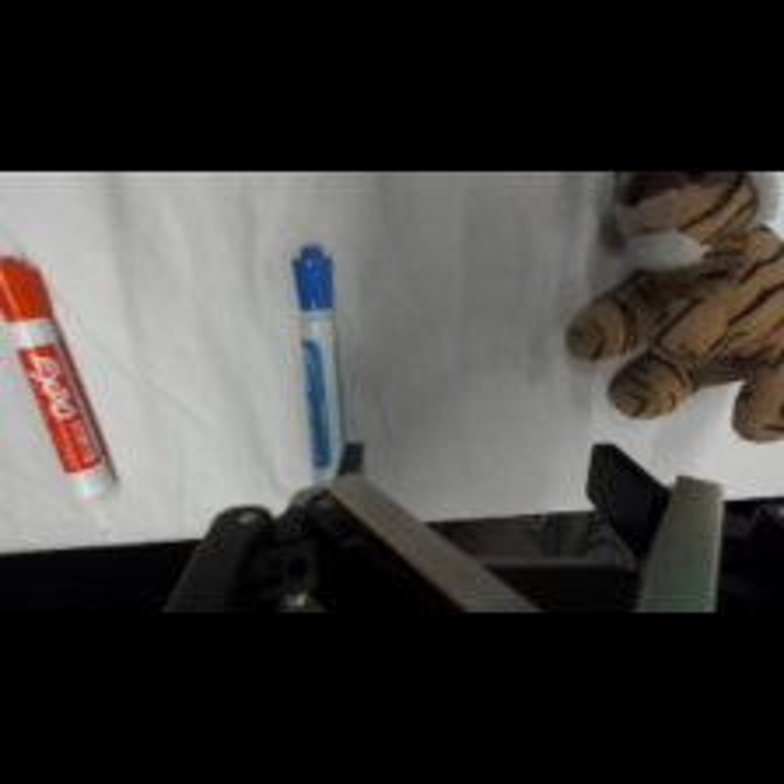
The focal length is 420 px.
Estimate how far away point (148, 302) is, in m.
0.212
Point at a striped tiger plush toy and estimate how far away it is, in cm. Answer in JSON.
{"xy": [705, 299], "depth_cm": 17.4}
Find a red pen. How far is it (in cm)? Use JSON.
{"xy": [50, 376], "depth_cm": 20.7}
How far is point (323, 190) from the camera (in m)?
0.203
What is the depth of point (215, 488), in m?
0.244
